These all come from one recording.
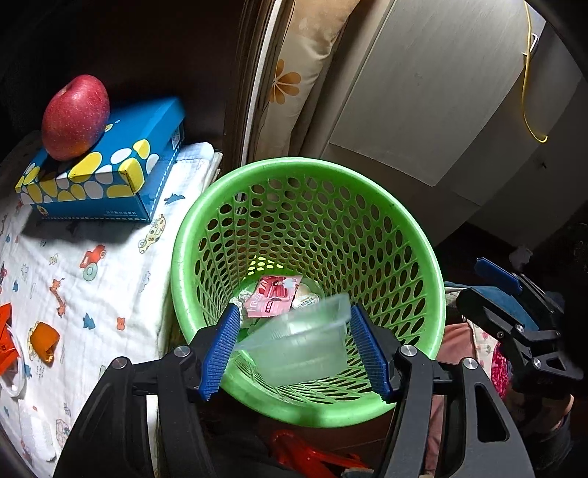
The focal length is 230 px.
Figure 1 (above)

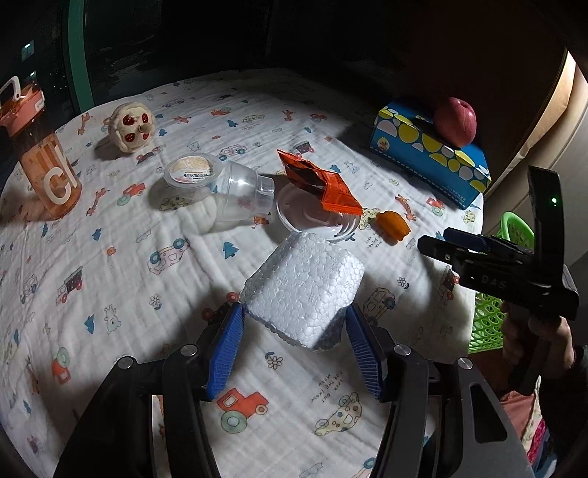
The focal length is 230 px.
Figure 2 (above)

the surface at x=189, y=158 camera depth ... 240 millimeters.
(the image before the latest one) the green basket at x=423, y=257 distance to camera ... 234 millimeters.
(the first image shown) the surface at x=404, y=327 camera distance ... 229 millimeters.
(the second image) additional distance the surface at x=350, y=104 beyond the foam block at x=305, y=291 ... 377 millimeters.
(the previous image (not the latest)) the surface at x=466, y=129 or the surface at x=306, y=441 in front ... The surface at x=466, y=129.
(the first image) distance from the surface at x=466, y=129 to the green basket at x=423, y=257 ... 458 millimeters.
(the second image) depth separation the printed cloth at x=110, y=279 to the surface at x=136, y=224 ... 39 millimeters.
